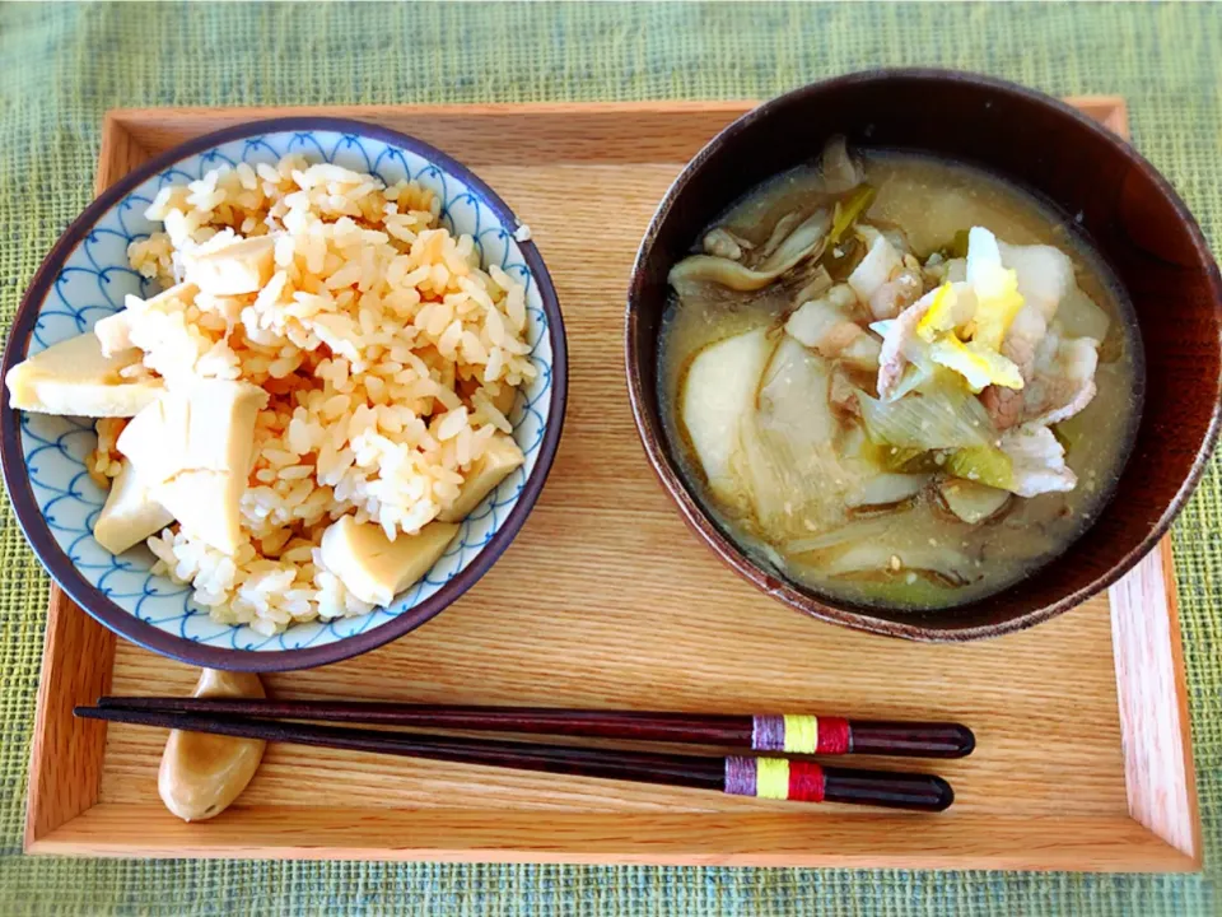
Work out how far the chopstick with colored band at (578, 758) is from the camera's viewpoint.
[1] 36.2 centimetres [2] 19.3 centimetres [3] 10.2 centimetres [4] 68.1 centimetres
[1] 36.2 centimetres

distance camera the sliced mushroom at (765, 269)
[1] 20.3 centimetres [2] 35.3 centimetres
[2] 35.3 centimetres

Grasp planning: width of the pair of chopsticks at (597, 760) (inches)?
0.6 inches

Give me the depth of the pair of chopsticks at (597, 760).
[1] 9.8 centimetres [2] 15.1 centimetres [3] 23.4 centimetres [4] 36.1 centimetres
[4] 36.1 centimetres

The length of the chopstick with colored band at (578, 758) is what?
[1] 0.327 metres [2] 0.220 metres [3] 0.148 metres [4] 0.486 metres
[2] 0.220 metres

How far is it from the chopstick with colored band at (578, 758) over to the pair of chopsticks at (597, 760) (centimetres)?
0.5 centimetres

